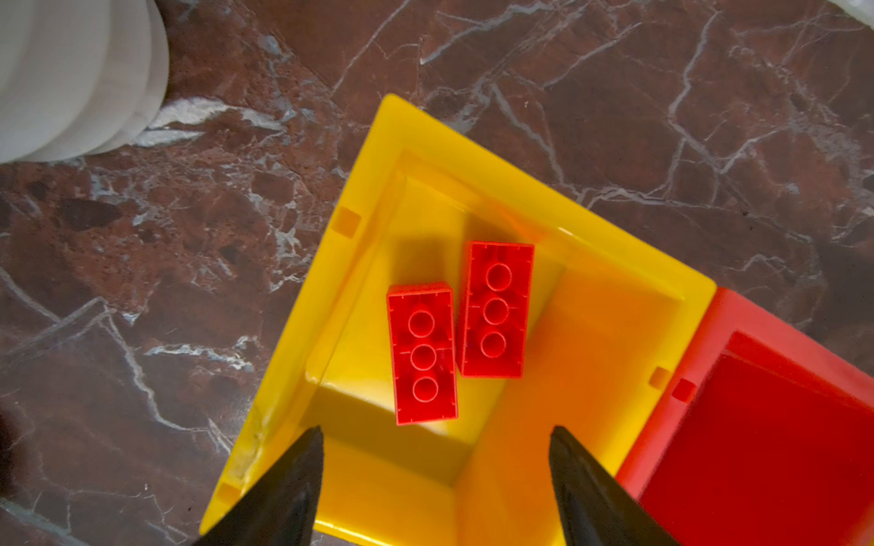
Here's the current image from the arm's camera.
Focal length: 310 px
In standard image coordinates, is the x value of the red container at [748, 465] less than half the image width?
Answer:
no
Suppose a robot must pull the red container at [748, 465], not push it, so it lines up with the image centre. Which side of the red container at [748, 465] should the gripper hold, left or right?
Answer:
left
